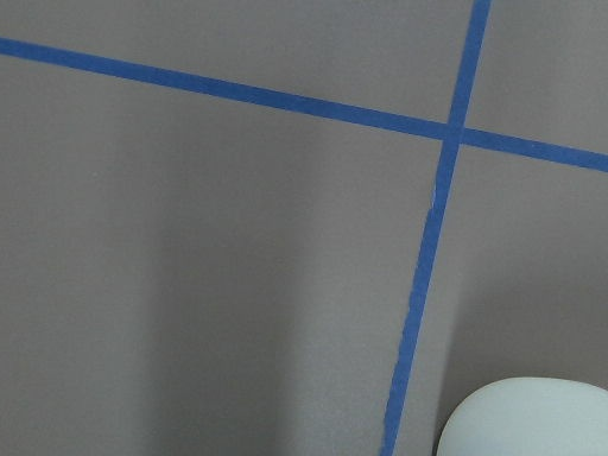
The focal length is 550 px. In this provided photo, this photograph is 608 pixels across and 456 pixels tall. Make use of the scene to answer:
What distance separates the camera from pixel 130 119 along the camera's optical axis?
0.34m

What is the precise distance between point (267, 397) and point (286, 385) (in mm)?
14

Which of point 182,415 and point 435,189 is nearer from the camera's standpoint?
point 435,189

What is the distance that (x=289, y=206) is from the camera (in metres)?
0.34

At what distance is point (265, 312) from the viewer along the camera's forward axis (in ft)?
1.12

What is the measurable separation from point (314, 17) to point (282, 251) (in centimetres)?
14.2

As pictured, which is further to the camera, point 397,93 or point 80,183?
point 80,183

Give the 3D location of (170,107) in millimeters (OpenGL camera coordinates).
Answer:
(-81, 73, -336)

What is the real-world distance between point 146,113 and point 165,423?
7.60 inches

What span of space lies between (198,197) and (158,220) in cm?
2.9

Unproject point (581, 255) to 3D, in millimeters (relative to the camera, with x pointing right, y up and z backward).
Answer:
(166, -17, -321)

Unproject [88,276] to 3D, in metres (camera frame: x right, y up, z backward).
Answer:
(-0.133, -0.030, -0.350)

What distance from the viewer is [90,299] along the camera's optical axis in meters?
0.35

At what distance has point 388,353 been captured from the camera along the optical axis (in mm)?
337

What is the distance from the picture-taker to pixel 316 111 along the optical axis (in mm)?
328

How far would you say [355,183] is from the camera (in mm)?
330

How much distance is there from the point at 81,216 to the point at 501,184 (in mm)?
257

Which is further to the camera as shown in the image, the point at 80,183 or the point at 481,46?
the point at 80,183

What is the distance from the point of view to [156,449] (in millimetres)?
356

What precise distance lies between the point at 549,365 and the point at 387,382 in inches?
3.88

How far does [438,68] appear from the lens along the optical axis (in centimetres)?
31.9
